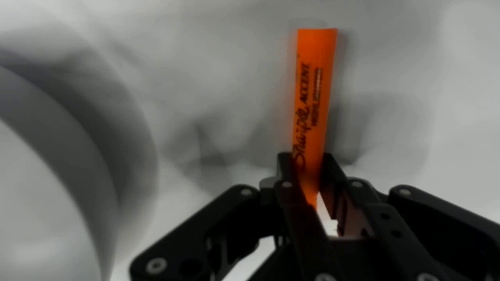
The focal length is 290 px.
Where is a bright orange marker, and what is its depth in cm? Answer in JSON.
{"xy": [316, 40], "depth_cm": 12.8}
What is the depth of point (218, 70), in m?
0.15
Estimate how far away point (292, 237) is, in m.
0.09
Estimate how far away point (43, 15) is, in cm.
13.6
